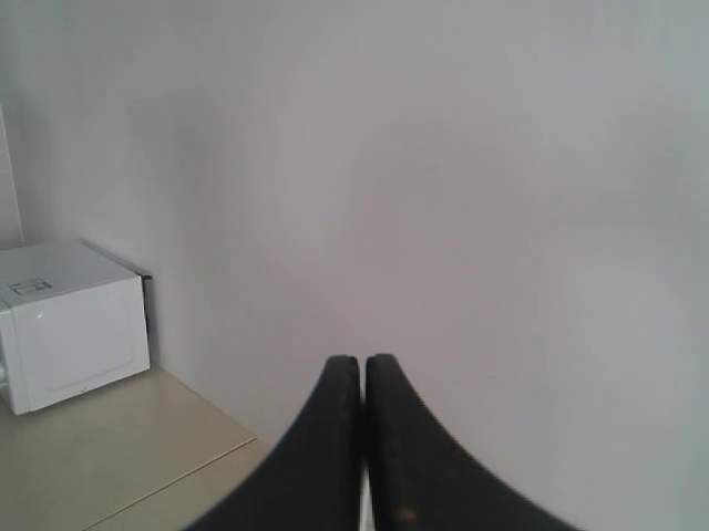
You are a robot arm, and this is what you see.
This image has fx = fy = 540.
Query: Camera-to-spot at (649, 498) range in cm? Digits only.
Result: 55
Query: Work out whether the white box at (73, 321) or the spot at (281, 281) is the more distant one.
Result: white box at (73, 321)
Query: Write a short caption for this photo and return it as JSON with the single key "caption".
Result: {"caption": "A white appliance on a beige surface beside a plain pale wall, with dark gripper fingers in the foreground"}
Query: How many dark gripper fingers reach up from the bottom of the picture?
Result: Two dark gripper fingers reach up from the bottom.
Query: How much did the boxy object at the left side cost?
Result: I can't tell from the photo what it cost.
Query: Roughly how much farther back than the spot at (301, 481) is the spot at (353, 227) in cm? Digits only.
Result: 68
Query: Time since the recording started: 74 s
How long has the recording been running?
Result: The recording has been running for 74 seconds.
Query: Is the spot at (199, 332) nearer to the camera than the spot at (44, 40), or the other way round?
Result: spot at (199, 332)
